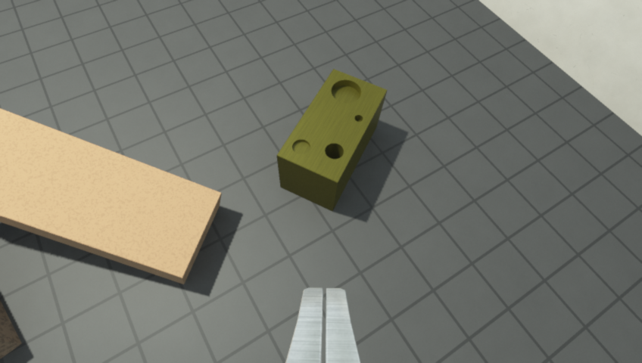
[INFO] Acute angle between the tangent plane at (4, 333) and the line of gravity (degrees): 0 deg
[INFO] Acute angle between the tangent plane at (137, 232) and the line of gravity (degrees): 75 deg
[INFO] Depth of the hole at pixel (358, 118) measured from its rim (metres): 0.007 m
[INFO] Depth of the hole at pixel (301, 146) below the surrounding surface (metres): 0.004 m
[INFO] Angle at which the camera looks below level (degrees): 62 deg
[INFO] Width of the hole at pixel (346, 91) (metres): 0.030 m
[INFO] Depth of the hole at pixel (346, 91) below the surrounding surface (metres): 0.009 m
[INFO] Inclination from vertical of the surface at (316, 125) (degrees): 90 deg
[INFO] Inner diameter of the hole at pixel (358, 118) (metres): 0.008 m
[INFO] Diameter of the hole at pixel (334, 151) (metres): 0.017 m
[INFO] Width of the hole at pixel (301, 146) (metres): 0.016 m
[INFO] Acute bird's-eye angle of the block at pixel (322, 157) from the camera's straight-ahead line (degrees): 22 deg
